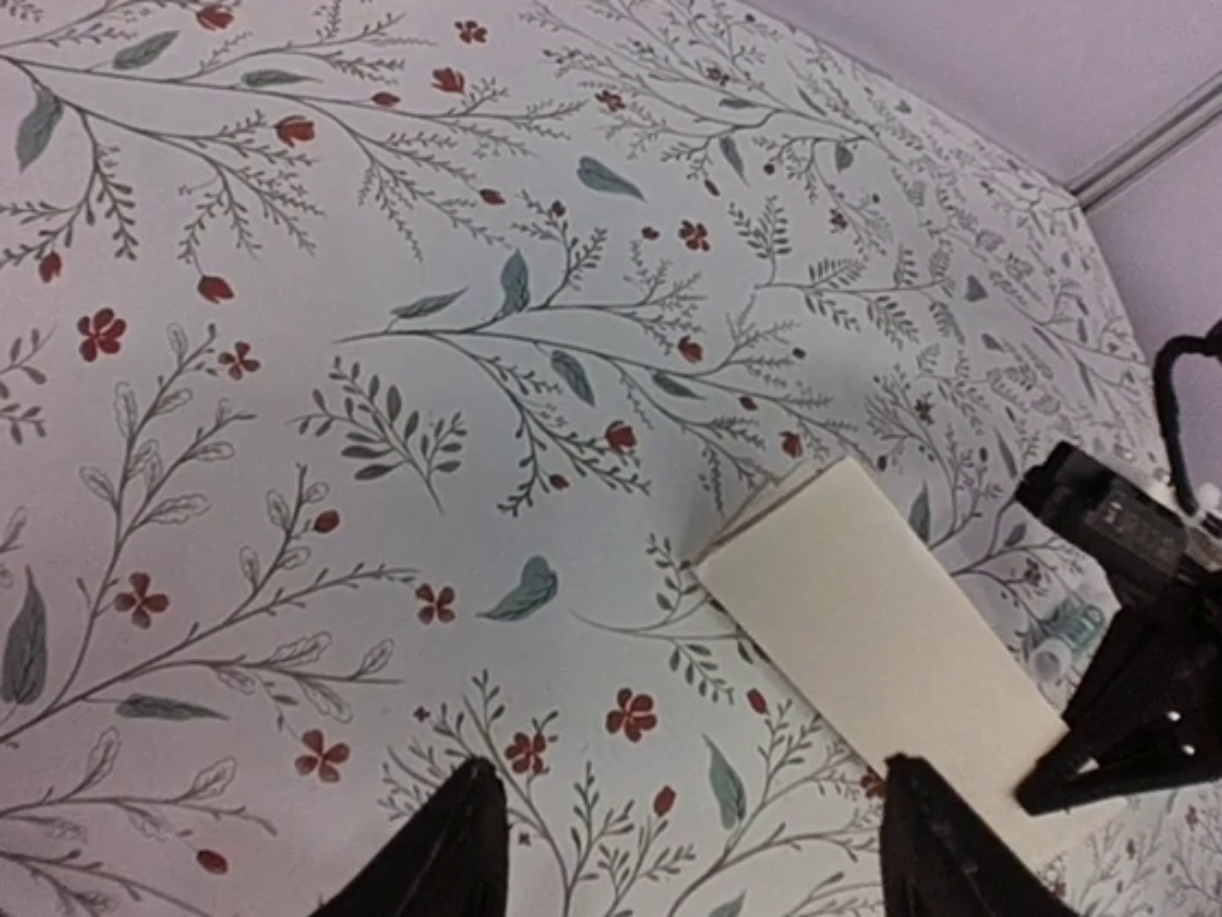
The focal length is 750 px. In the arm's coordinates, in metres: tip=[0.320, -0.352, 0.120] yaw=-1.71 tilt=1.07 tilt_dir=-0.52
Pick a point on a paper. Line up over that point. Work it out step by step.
Paper: pixel (821, 568)
Where the gripper would land: (454, 780)
Offset right in the image ≈ 0.095 m
Offset up in the image ≈ 0.068 m
Image right, in the arm's axes = (cos(yaw), sin(yaw)) = (cos(-1.71), sin(-1.71)) = (-0.139, -0.990)
Image up, in the arm's axes = (-sin(yaw), cos(yaw)) = (0.990, -0.139)
Move = offset right · image right + offset up · image up = 0.095 · (-0.139, -0.990) + 0.068 · (0.990, -0.139) = (0.054, -0.104) m
New position = tip + move = (0.320, -0.352) + (0.054, -0.104) = (0.374, -0.456) m
Length of the move = √(0.054² + (-0.104)²) = 0.117 m
Already lined up (within 0.02 m)? 0.117 ≥ 0.02, so no
